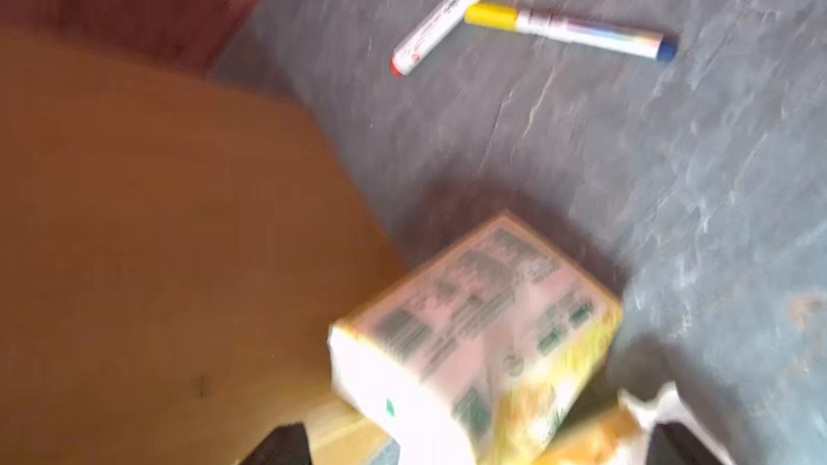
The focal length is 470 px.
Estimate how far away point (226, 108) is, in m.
0.34
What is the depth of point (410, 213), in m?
0.35
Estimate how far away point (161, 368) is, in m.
0.19
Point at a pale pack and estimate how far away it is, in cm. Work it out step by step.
Pixel: (477, 334)
Opposite edges: (395, 439), (553, 247)
Span in the image = sqrt((553 - 395)^2 + (439 - 247)^2) = 249 px
Real span: about 12.0 cm
Distance = focal length * real span / span in the image = 470 * 12.0 / 249 = 22.7 cm
